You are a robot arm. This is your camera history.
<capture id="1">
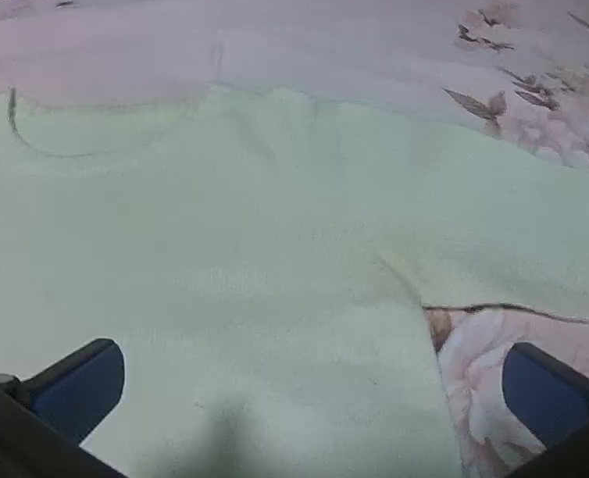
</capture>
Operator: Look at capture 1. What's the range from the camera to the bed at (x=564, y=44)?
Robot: The depth is 18.9 in.
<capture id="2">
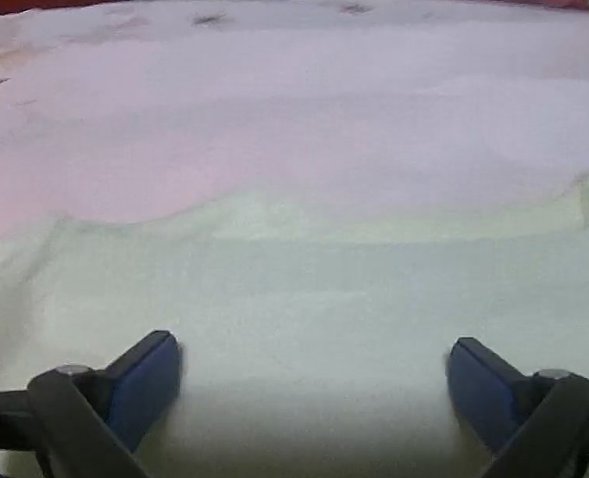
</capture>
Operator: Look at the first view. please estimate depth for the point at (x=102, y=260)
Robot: I'd say 11.3 in.
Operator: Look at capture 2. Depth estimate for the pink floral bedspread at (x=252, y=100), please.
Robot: Around 10.5 in.
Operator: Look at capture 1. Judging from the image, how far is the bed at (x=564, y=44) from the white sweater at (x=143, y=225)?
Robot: My estimate is 16.2 in.
